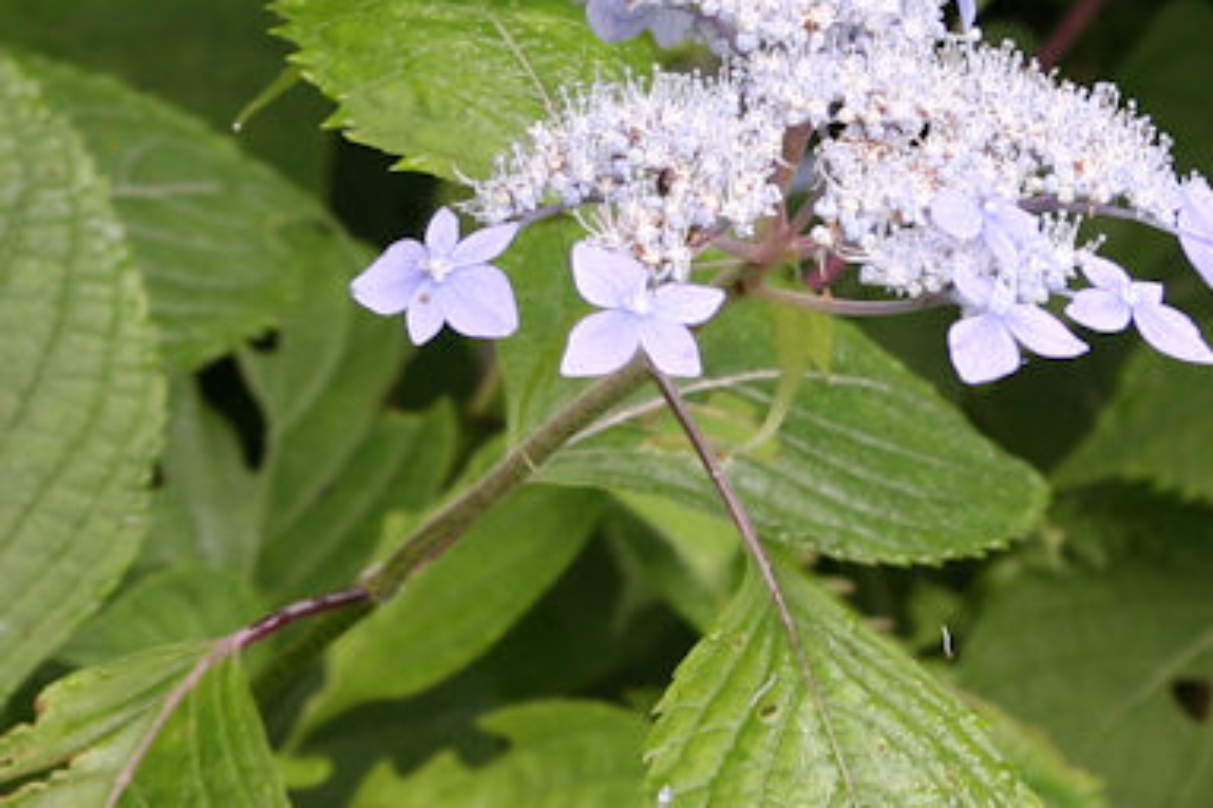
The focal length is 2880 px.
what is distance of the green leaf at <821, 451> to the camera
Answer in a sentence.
The camera is 19.0 inches from the green leaf at <821, 451>.
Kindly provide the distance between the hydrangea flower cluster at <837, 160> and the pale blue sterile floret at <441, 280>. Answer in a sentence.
My estimate is 2.2 inches.
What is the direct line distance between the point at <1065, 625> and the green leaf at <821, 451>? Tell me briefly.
Close to 7.2 inches.
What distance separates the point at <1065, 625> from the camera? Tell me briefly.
Approximately 25.5 inches.
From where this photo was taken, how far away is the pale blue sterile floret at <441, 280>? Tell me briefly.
About 15.3 inches from the camera.
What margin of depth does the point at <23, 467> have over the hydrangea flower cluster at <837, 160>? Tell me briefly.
Something like 3.2 inches.
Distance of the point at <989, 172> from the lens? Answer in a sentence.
It's 15.5 inches away.
